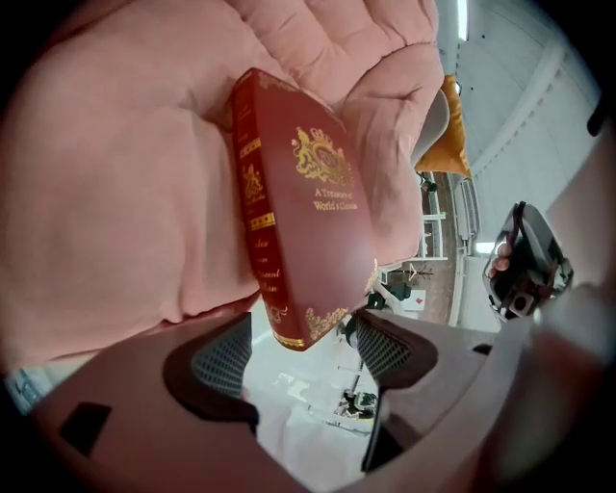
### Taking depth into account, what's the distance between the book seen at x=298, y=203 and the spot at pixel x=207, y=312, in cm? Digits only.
12.0

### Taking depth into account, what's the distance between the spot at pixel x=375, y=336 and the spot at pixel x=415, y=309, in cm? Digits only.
435.3

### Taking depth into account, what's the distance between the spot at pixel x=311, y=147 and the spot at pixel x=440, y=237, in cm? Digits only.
401.9

